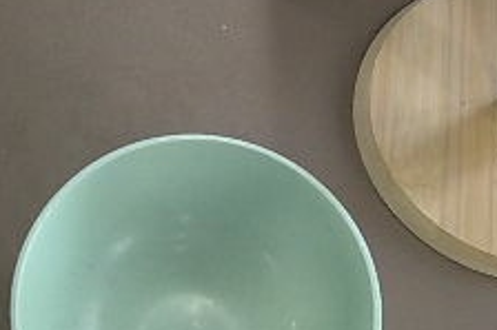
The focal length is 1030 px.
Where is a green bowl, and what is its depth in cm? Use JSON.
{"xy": [196, 293], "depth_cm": 41.7}
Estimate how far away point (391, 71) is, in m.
0.467
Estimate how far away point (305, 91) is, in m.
0.473
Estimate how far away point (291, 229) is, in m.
0.402
